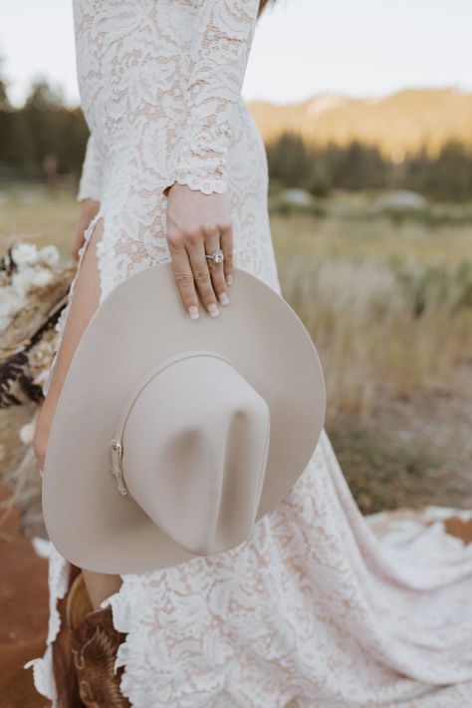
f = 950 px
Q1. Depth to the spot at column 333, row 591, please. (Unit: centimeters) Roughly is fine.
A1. 127 cm

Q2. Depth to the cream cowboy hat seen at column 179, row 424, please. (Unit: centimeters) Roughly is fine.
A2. 97 cm

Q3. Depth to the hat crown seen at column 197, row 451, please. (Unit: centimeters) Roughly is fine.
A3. 98 cm

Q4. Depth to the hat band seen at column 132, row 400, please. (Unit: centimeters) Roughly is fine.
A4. 100 cm

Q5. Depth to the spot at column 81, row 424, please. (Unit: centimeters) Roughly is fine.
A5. 100 cm

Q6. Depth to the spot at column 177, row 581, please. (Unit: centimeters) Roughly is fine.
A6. 115 cm

